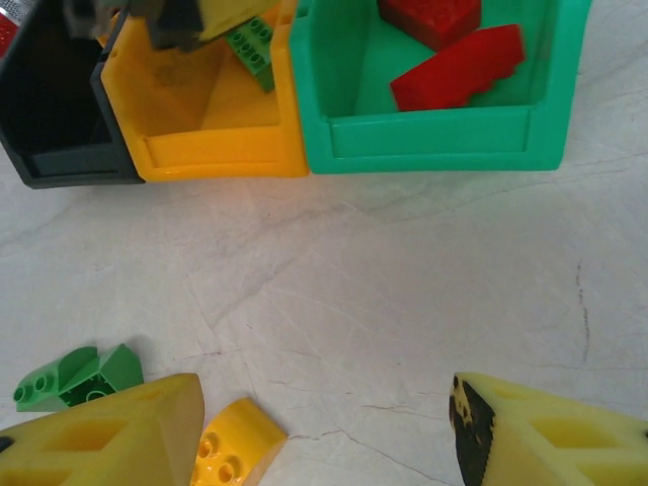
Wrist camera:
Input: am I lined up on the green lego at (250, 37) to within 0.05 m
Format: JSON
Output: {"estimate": false}
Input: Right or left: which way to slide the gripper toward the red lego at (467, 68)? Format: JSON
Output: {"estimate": "right"}
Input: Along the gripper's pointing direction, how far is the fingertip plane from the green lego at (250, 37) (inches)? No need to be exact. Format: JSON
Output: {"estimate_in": 10}
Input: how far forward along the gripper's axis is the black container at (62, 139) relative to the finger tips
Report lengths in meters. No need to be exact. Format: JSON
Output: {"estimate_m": 0.26}
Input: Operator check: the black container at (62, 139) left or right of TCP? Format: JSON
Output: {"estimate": "left"}
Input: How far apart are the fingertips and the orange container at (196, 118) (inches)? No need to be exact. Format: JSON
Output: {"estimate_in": 10}
